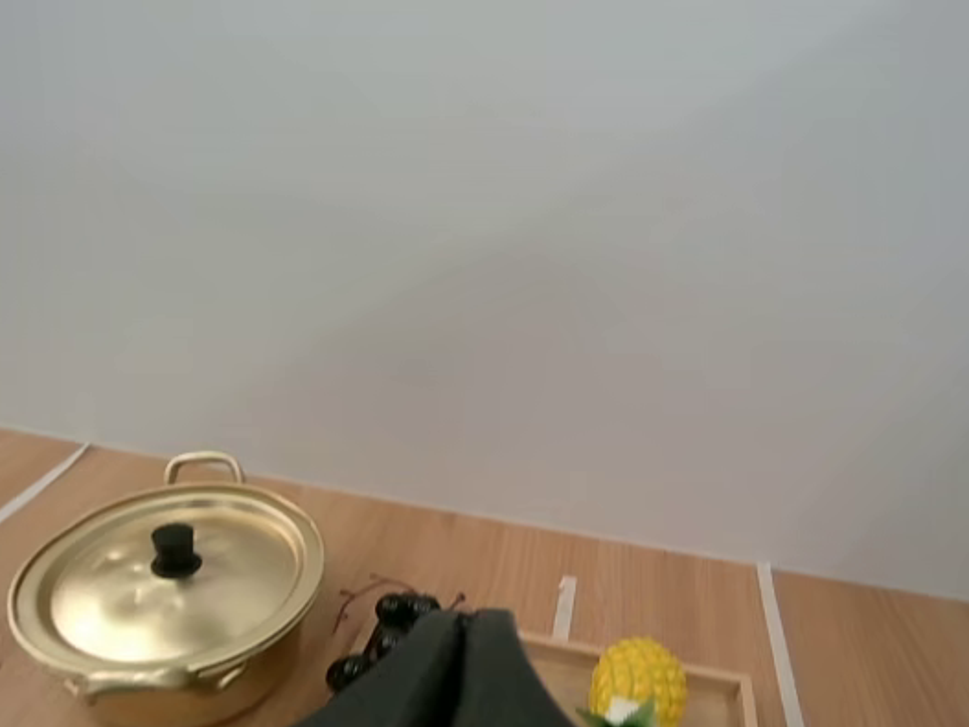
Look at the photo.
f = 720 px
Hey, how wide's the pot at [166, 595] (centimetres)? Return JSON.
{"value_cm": 16.7}
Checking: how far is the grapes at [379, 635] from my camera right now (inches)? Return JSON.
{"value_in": 17.6}
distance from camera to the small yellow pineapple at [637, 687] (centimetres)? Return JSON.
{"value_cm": 40.1}
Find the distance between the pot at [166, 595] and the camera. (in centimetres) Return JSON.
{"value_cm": 40.2}
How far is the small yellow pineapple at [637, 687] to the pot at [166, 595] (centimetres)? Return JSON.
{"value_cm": 27.2}
